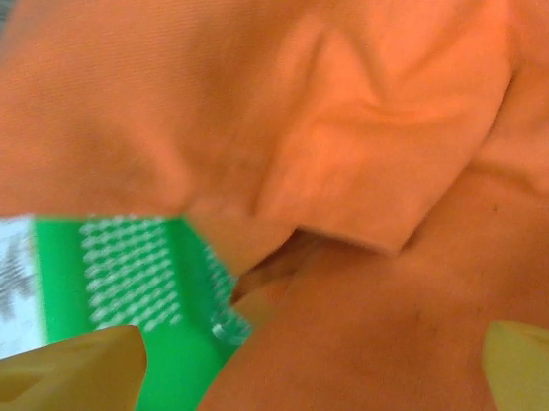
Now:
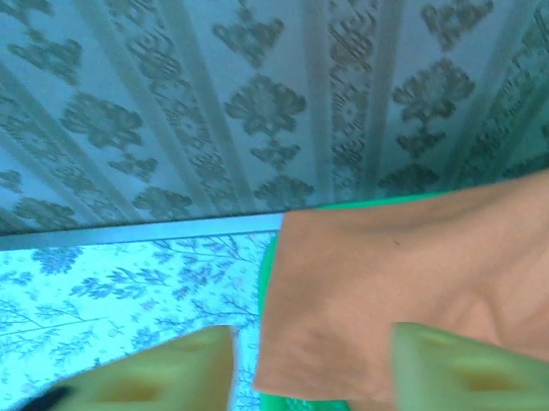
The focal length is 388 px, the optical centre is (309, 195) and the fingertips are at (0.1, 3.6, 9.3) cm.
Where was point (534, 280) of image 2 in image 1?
out of view
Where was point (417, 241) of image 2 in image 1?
out of view
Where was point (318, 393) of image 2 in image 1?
[61, 207]
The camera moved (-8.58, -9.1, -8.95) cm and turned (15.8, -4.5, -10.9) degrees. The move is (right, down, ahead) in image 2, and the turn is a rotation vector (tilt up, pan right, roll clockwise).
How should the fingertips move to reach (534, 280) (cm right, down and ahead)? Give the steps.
In image 1: out of view, so can't triangulate
Estimated depth ≈ 27.8 cm
Right of the camera ≈ 16.3 cm
Down from the camera ≈ 6.2 cm
From the fingertips = (right, down, depth) − fingertips = (16.3, 6.2, 27.8) − (0.1, 3.6, 9.3) = (16.2, 2.6, 18.5) cm
Would the fingertips close on that exact spot? no
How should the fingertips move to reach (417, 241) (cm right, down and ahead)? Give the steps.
In image 1: out of view, so can't triangulate
Estimated depth ≈ 24.7 cm
Right of the camera = (x − centre x) × depth / focal length = (417 − 309) × 24.7 / 388 = 6.9 cm
Down from the camera = (y − centre y) × depth / focal length = (241 − 195) × 24.7 / 388 = 2.9 cm
From the fingertips = (right, down, depth) − fingertips = (6.9, 2.9, 24.7) − (0.1, 3.6, 9.3) = (6.8, -0.7, 15.4) cm
Would the fingertips close on that exact spot? no
